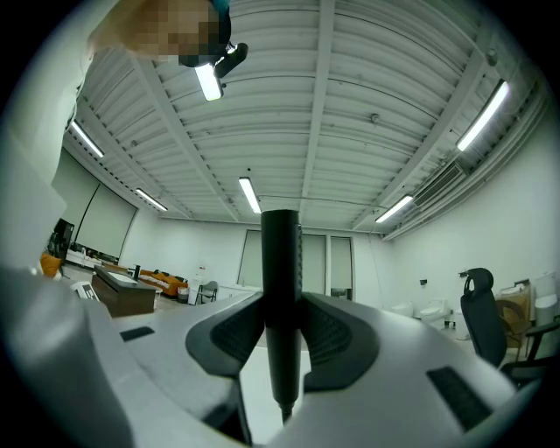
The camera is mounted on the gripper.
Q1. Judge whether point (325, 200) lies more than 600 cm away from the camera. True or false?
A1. false

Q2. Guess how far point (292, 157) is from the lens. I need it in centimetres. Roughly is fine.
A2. 204 cm

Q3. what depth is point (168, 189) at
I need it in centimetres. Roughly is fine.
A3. 300 cm

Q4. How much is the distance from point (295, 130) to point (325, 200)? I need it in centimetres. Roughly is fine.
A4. 171 cm

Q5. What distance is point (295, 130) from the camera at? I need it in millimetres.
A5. 1585 mm

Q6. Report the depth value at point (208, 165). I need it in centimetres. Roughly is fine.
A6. 227 cm

